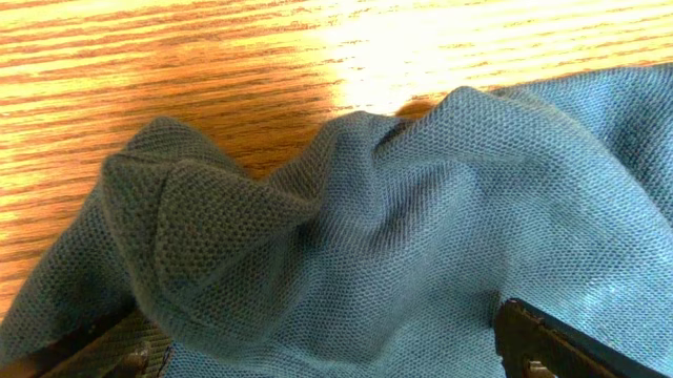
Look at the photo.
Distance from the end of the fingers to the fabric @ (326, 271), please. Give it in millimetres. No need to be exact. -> Measured from the fingertips, the fabric @ (326, 271) is 19 mm away.
